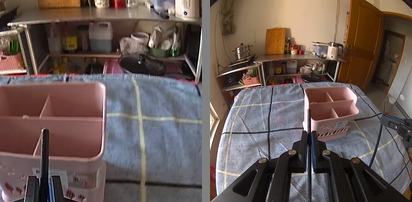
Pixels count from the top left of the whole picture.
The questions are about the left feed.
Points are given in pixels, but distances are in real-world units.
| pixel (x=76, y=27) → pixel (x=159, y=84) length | 1.11 m. |
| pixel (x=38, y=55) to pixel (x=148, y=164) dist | 1.19 m. |
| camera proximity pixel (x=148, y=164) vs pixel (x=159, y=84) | Pixel (x=148, y=164). |
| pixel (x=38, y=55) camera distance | 1.36 m. |
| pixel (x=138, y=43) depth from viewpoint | 1.46 m. |
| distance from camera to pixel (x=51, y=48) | 1.54 m. |
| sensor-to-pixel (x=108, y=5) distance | 1.37 m. |
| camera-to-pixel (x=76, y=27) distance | 1.49 m. |
